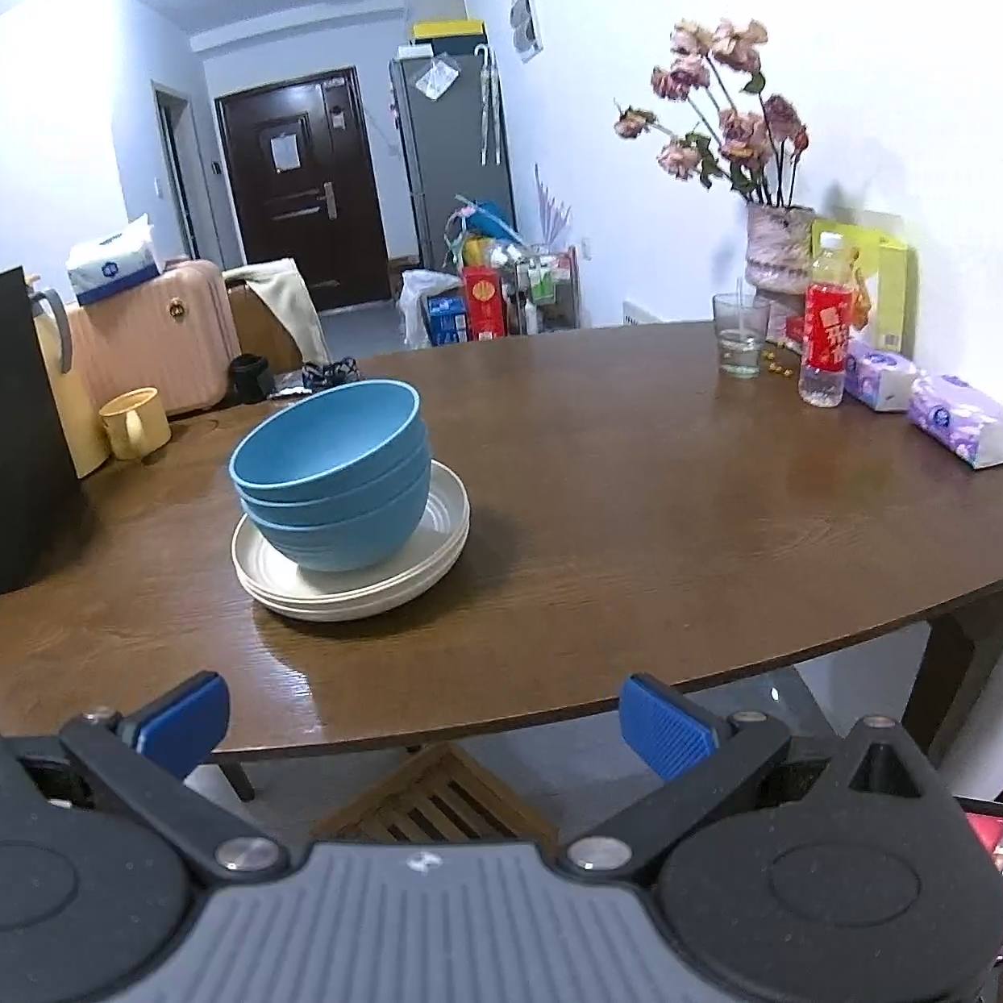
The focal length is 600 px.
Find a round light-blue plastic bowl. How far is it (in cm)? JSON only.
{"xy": [359, 542], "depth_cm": 41.2}
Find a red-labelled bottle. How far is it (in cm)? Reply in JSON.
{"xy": [830, 298], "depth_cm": 56.6}
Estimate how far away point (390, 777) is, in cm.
102.6
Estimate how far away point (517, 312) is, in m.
2.352
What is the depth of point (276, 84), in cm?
383.9
